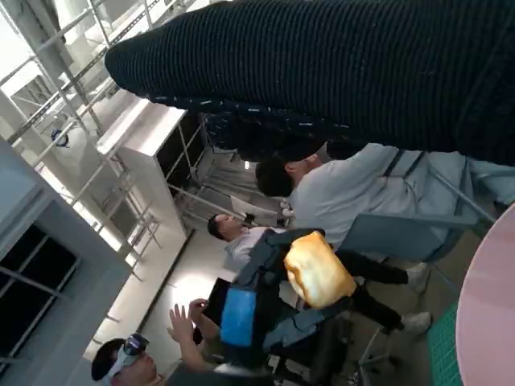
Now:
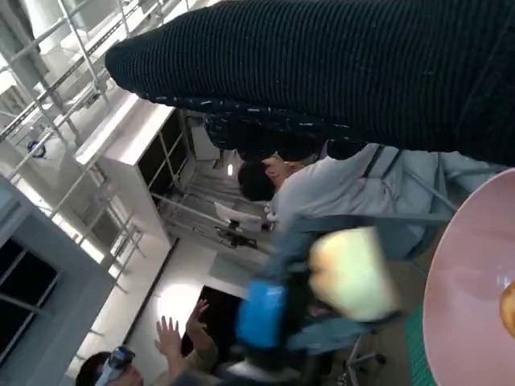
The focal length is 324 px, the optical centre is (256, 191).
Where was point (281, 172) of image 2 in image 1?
[300, 168]
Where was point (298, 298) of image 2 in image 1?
moved
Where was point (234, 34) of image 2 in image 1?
moved
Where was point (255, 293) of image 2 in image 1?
moved
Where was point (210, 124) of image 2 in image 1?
on the gripper
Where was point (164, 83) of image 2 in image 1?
on the gripper
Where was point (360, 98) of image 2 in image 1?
on the gripper
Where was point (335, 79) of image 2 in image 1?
on the gripper
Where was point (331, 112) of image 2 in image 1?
on the gripper
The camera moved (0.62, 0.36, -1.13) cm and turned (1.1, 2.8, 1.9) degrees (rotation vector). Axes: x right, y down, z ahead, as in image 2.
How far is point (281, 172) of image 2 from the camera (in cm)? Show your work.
Same point in image 1: (300, 168)
Lens distortion: small
Without the rotation = (300, 168) rotated by (-1.1, -2.8, -1.9) degrees = (283, 173)
Parallax in x = 283 - 281 = 2 px, too small to triangulate
Depth ≈ 123.1 cm
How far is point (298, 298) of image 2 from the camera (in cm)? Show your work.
Same point in image 1: it moved, so can't triangulate
Depth ≈ 17.9 cm
